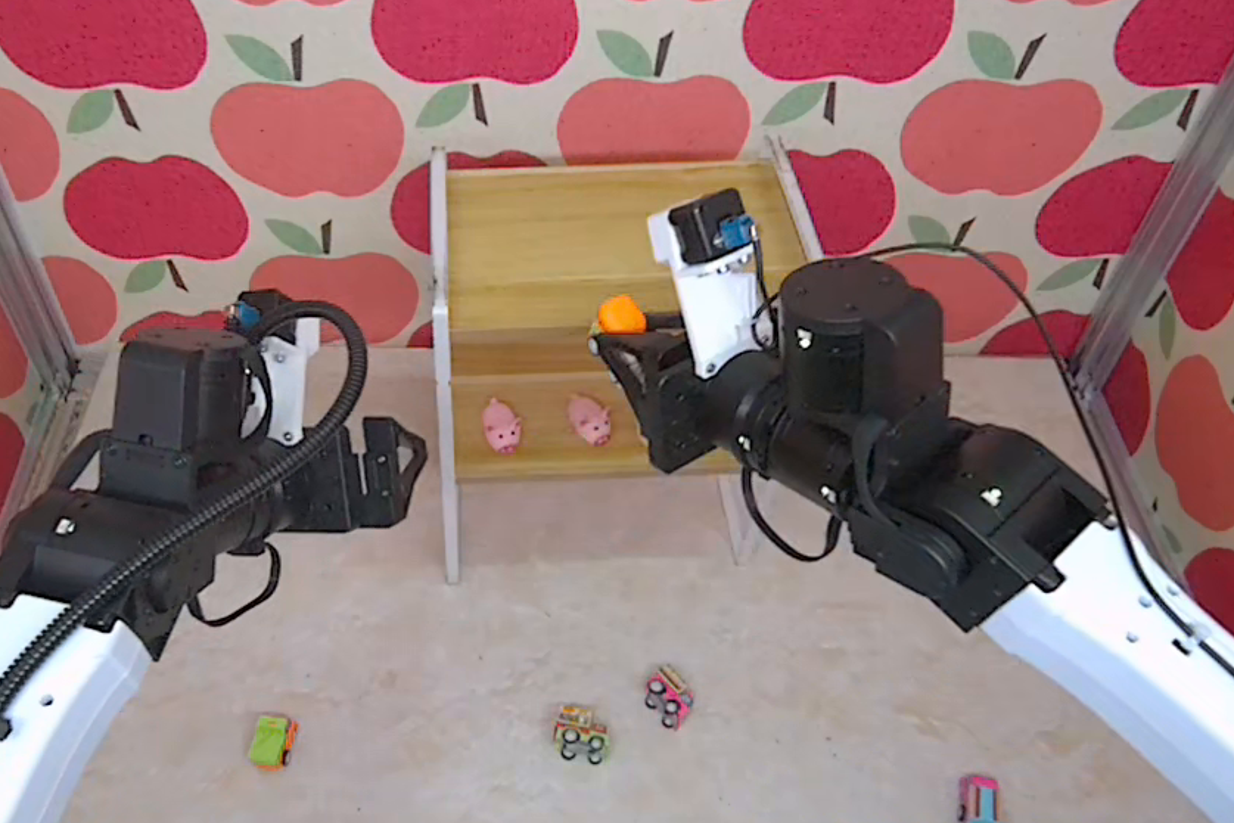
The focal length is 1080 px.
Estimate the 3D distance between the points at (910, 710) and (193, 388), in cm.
71.2
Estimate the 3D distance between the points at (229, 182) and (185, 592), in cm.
68.8
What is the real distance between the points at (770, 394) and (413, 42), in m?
0.604
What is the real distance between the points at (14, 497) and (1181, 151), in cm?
125.3
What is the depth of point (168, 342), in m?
0.538
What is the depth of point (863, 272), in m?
0.498
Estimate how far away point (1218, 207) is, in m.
1.046
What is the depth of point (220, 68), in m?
1.001
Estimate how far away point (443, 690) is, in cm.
97.6
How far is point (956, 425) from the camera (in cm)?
52.7
